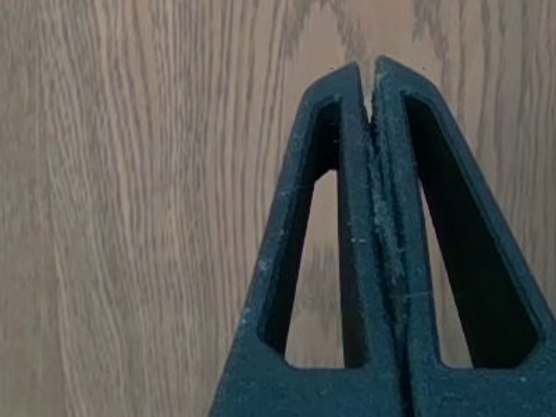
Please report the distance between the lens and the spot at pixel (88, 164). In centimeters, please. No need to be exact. 51 cm
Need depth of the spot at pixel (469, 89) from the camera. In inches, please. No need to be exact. 19 in
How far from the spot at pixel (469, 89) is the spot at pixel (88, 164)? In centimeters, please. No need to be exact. 21 cm
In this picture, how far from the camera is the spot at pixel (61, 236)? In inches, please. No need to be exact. 21 in
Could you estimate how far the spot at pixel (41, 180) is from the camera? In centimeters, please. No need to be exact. 51 cm
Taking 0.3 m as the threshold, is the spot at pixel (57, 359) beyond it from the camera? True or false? true
